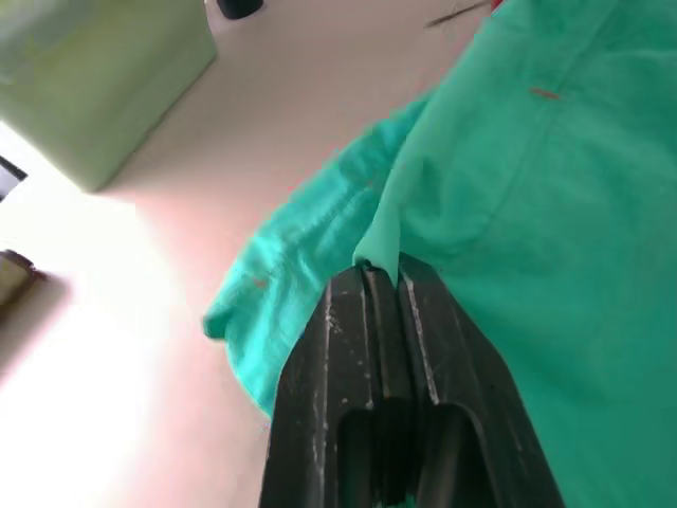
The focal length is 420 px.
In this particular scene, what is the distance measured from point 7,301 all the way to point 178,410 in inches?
6.02

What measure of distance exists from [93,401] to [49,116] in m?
0.188

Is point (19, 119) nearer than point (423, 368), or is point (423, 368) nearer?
point (423, 368)

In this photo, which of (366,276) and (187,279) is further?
(187,279)

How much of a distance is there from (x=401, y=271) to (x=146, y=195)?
331 millimetres

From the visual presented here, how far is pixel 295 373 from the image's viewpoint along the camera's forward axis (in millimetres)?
61

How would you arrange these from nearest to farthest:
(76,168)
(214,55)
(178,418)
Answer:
(178,418) < (76,168) < (214,55)

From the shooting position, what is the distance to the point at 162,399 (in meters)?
0.237

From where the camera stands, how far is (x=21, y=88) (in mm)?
253

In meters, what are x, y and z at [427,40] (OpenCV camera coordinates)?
(0.079, -0.190, 0.373)

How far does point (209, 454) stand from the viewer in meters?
0.209

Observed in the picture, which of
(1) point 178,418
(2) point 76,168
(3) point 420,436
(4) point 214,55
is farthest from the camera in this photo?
(4) point 214,55

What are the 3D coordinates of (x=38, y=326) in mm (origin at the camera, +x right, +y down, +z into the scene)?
(-218, 54, 295)

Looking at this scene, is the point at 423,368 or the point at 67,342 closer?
the point at 423,368

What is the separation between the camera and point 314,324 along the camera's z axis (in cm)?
6.7

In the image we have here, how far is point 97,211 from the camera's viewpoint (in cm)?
35.7

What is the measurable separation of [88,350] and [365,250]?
26.3cm

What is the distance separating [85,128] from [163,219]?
3.33 inches

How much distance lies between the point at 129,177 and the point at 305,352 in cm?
36.8

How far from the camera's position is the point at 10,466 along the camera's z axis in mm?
240

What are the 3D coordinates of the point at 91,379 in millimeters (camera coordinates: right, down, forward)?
(-158, 81, 260)

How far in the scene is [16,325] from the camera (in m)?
0.302

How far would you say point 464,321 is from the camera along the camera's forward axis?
0.067 meters
